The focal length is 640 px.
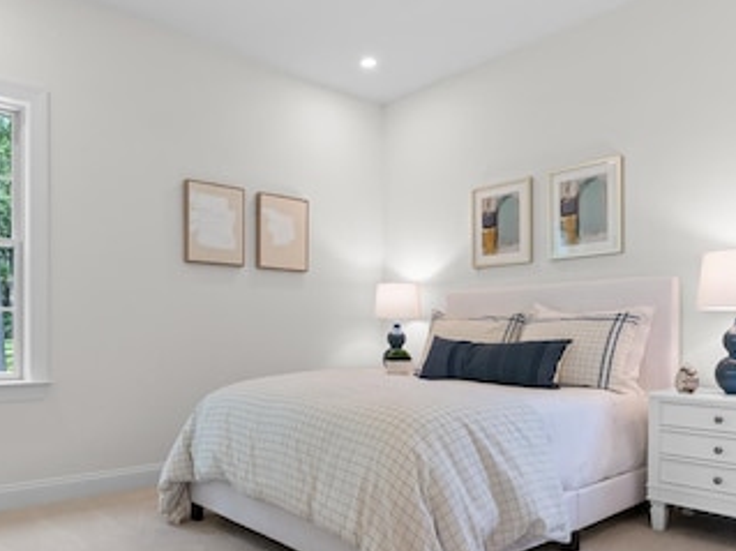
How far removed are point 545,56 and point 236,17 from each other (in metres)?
1.97

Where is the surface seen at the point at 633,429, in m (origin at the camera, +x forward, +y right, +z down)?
(3.19, 1.22, 0.73)

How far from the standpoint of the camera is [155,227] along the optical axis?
3.71 meters

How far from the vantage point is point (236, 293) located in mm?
4149

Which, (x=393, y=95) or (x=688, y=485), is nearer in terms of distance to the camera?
(x=688, y=485)

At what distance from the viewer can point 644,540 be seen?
2.95 metres

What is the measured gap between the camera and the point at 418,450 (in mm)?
2050

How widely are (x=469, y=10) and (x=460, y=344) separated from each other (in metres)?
1.95

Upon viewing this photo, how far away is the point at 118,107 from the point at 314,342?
6.86 feet

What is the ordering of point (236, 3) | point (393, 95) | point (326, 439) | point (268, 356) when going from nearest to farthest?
point (326, 439)
point (236, 3)
point (268, 356)
point (393, 95)

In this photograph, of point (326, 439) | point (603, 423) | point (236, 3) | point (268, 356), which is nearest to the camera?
point (326, 439)

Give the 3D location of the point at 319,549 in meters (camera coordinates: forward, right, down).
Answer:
(2.30, -0.19, 1.00)

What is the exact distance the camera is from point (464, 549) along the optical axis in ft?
6.55

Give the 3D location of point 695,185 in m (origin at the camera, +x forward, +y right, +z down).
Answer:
(3.60, 1.67, -0.47)

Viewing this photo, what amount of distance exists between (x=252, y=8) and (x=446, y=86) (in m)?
1.70

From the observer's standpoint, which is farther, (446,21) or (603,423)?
(446,21)

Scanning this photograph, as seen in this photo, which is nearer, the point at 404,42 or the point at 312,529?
the point at 312,529

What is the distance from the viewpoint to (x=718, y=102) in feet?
11.6

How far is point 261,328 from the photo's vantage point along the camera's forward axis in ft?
14.1

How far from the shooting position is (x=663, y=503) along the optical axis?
10.1ft

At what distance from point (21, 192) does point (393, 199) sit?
9.22 feet

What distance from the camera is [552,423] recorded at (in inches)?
104

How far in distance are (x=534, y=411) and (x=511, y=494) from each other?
43cm
